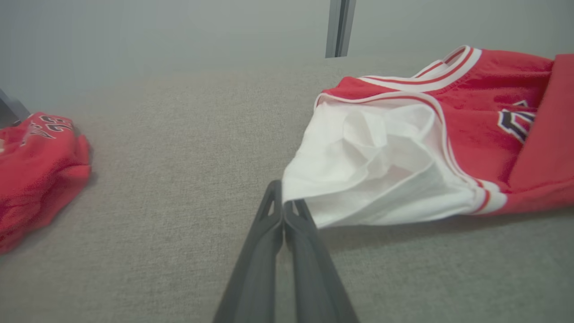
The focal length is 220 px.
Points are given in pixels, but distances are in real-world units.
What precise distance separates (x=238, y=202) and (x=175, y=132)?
0.356 feet

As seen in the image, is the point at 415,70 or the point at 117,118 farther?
the point at 415,70

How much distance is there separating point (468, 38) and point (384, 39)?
269 mm

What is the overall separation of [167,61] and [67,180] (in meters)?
0.573

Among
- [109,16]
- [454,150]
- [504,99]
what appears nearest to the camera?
[454,150]

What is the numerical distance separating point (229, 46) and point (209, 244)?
0.611m

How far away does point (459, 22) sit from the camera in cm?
60.5

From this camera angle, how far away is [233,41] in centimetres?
58.5

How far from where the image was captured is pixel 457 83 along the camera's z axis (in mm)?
215

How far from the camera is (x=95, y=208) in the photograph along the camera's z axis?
5.94 inches

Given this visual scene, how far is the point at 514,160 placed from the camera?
144 mm

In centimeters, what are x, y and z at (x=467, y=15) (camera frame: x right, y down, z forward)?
(51.5, -44.6, 59.3)

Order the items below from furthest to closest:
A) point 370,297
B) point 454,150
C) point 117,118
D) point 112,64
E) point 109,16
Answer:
point 112,64
point 109,16
point 117,118
point 454,150
point 370,297

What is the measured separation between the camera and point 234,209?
0.478 ft

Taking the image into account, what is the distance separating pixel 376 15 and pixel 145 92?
61.3 centimetres

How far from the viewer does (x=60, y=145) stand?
0.162 m

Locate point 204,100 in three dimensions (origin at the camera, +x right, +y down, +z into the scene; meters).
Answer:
(-0.094, -0.081, 0.250)

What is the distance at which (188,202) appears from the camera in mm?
151

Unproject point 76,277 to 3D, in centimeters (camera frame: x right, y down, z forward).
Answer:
(-12.2, 6.2, 12.1)

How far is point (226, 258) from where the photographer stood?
0.412ft

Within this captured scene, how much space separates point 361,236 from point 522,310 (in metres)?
0.088

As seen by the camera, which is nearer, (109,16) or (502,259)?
(502,259)

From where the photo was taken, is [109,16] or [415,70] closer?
[415,70]
